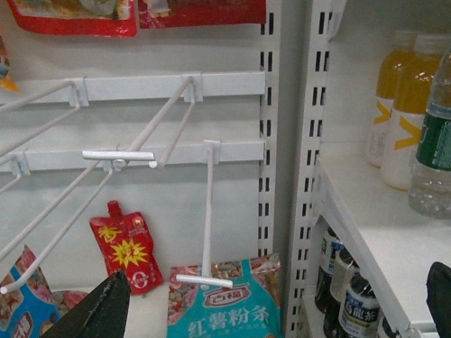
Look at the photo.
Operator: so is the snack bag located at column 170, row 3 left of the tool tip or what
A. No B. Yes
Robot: B
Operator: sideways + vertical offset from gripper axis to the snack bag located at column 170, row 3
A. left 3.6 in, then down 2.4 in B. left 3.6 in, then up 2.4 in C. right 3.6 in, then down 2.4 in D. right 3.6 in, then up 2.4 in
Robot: B
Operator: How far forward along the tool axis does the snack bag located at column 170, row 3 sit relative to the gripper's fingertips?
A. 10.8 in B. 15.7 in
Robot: B
